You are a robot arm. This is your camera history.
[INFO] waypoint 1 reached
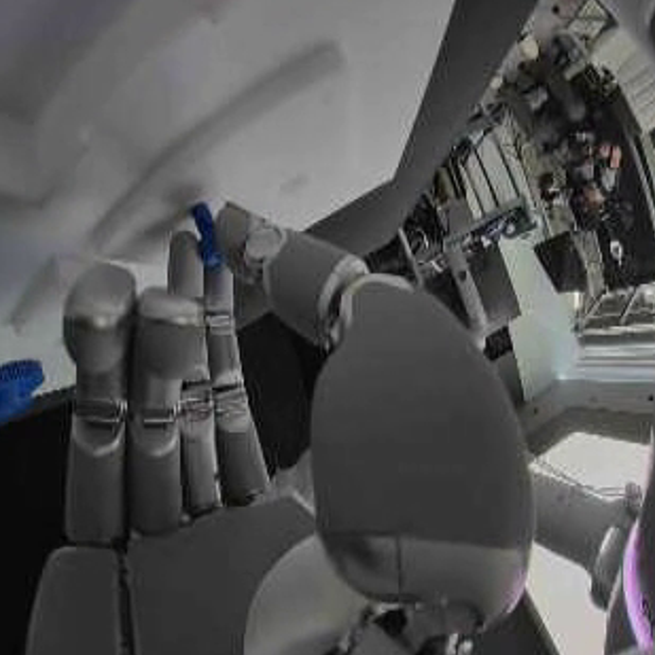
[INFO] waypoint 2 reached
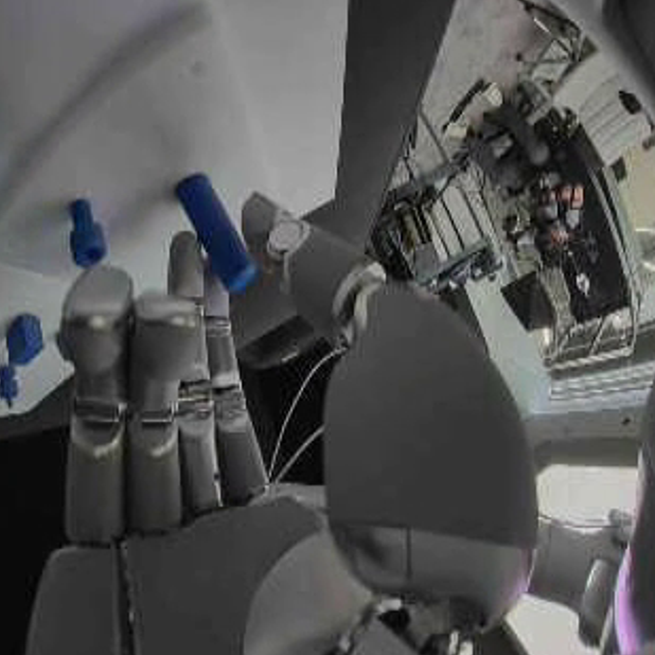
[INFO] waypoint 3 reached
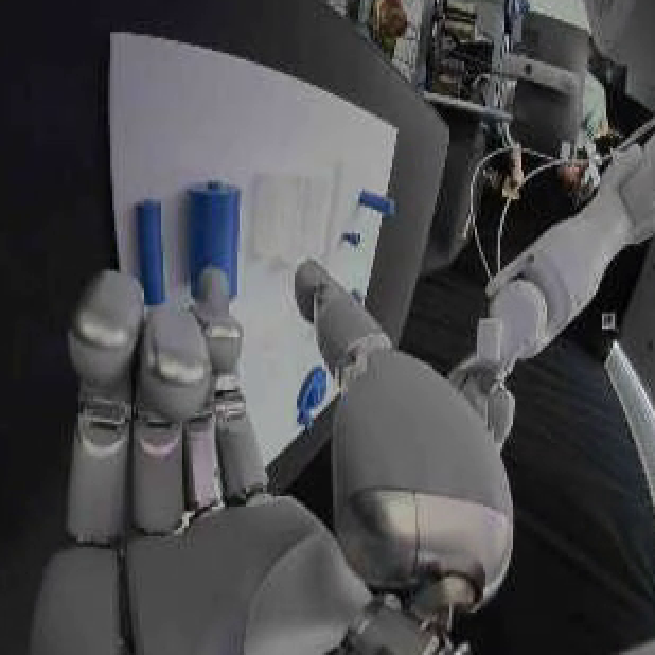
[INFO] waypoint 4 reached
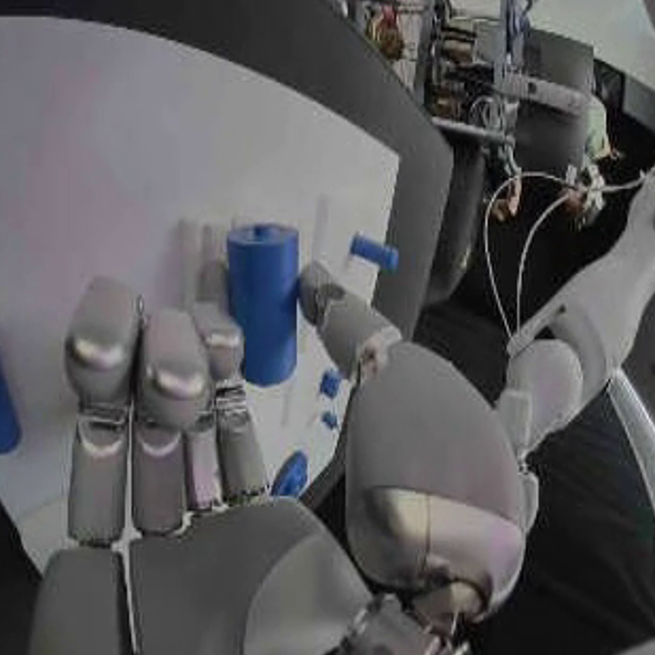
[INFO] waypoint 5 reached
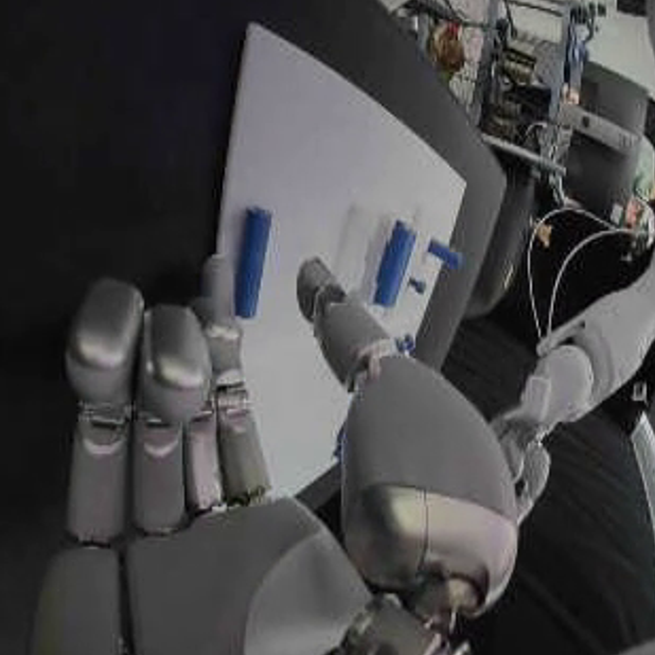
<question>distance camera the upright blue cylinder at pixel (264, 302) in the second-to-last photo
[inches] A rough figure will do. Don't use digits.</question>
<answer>five inches</answer>
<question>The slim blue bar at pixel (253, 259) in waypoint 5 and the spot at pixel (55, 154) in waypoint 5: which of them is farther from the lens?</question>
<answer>the slim blue bar at pixel (253, 259) in waypoint 5</answer>
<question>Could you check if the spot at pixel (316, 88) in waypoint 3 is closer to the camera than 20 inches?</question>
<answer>yes</answer>
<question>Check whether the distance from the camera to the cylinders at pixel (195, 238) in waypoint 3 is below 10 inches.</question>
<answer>yes</answer>
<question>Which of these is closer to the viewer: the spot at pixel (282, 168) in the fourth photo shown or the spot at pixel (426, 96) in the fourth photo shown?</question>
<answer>the spot at pixel (282, 168) in the fourth photo shown</answer>
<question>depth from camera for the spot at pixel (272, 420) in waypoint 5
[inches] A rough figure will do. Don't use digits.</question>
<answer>ten inches</answer>
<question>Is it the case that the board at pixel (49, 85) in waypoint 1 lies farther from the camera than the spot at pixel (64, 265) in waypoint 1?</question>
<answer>no</answer>
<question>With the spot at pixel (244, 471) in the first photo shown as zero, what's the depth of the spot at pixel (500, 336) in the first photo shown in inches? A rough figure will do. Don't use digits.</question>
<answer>one hundred seventeen inches</answer>
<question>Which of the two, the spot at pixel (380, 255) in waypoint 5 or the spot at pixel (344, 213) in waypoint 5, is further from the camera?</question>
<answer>the spot at pixel (380, 255) in waypoint 5</answer>
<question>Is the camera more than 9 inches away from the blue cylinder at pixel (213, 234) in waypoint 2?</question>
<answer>no</answer>
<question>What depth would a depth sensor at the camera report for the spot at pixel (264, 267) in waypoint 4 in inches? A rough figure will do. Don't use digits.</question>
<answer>five inches</answer>
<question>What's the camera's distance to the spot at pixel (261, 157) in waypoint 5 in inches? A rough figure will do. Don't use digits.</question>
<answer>five inches</answer>
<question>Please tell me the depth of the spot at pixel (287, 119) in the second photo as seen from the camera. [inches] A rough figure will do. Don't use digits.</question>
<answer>five inches</answer>
